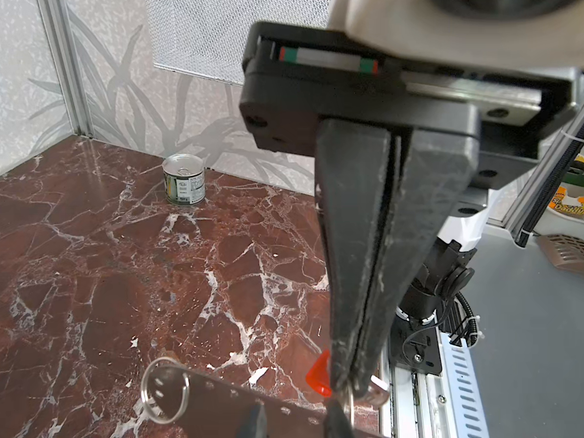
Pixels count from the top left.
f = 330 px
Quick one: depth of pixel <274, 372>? around 16.0 in
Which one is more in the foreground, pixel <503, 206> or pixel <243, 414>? pixel <243, 414>
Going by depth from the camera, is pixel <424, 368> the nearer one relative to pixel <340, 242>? no
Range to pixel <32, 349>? around 15.2 in
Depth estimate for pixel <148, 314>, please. around 17.4 in
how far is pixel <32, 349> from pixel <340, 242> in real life around 17.7 in
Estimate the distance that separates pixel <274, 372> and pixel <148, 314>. around 7.3 in
